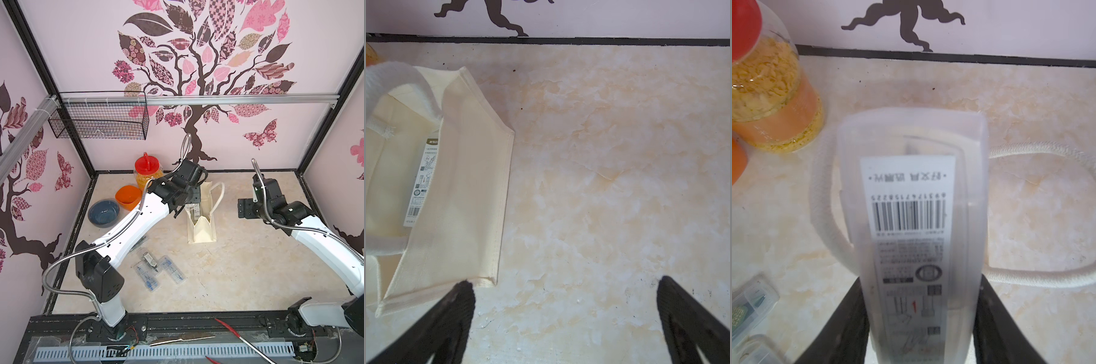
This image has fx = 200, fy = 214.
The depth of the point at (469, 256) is 27 cm.
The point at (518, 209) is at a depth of 34 cm.
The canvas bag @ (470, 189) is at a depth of 27 cm.
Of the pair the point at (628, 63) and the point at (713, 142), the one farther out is the point at (628, 63).
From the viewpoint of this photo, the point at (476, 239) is 28 cm away.
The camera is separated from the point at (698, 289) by 27 cm.
